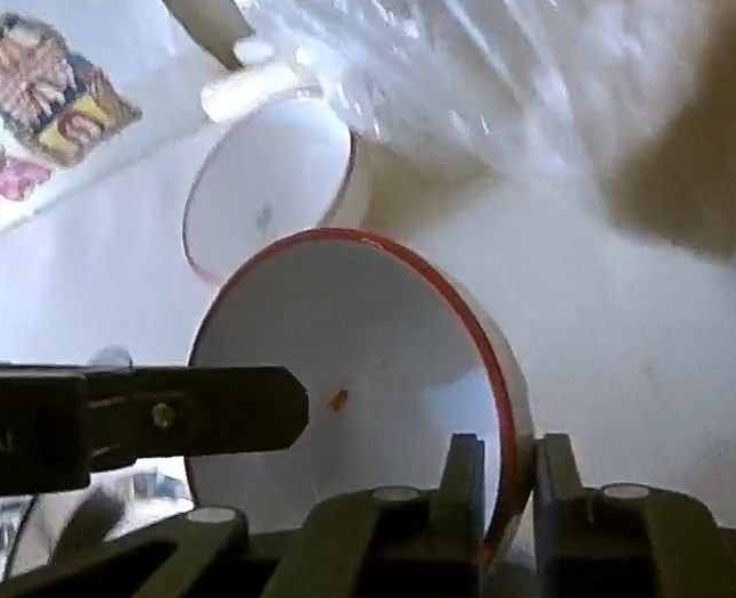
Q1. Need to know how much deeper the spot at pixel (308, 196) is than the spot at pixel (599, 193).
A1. 6.8 in

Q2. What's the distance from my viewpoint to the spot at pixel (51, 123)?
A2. 18.2 in

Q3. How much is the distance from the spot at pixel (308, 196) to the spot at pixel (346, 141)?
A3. 1.5 in

